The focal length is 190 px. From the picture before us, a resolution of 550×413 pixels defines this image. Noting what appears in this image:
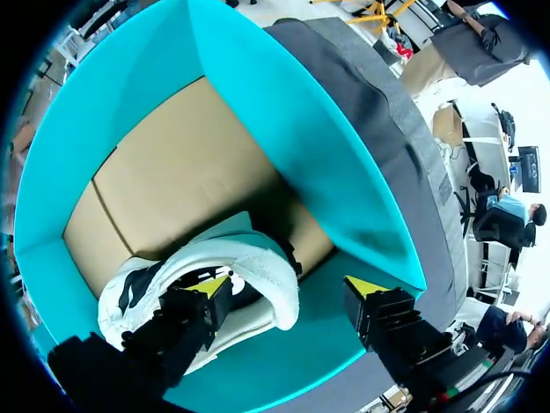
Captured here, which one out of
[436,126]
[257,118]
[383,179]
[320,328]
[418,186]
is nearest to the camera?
[383,179]

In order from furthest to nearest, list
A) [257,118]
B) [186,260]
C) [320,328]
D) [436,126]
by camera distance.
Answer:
1. [436,126]
2. [257,118]
3. [320,328]
4. [186,260]

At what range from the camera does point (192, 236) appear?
0.192 m

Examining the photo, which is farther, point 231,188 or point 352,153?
point 231,188

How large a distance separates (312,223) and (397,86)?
31.1 centimetres

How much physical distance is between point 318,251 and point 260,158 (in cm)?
12.7

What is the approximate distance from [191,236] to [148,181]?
8.4 cm

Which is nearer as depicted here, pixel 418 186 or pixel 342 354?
pixel 342 354

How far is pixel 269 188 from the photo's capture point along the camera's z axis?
203mm

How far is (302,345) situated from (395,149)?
0.287 metres

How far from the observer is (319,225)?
0.700ft

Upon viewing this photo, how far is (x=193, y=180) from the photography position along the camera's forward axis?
0.620 feet

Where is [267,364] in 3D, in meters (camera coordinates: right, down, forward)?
(-0.009, 0.137, 0.118)

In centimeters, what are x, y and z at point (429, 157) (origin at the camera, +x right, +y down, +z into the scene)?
(29.5, -9.9, 25.7)

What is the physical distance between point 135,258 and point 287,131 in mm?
215

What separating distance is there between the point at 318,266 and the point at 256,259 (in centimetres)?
13.4

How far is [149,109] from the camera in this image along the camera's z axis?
163mm

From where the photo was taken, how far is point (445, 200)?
0.272m

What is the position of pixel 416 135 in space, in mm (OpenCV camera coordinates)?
(258, -135, 248)

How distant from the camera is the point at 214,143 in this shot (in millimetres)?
190

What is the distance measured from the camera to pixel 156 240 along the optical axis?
0.184 meters

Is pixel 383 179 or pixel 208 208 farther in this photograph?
pixel 208 208

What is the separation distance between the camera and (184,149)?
0.184m
